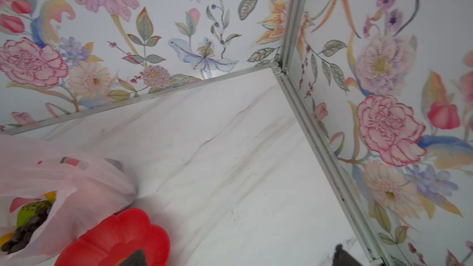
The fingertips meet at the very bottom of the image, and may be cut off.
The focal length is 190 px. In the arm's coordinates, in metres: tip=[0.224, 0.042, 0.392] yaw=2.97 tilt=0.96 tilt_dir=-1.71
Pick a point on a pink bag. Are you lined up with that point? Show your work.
Pink bag: at (104, 192)
Going straight down, the gripper lands at: (245, 260)
Offset right in the picture ≈ -0.267 m
Offset up in the picture ≈ 0.111 m
Picture right, in the arm's axes = (cos(yaw), sin(yaw)) = (cos(2.97), sin(2.97)) = (-0.985, 0.171)
Picture up, in the arm's axes = (-sin(yaw), cos(yaw)) = (-0.171, -0.985)
Move = offset right × picture right + offset up × picture up = -0.267 × (-0.985, 0.171) + 0.111 × (-0.171, -0.985) = (0.244, -0.155) m
Target = tip + move = (0.224, 0.042) + (0.244, -0.155) = (0.468, -0.113) m
Length of the move = √(0.244² + (-0.155)²) = 0.289 m
Lined up (within 0.02 m)? 0.289 ≥ 0.02, so no
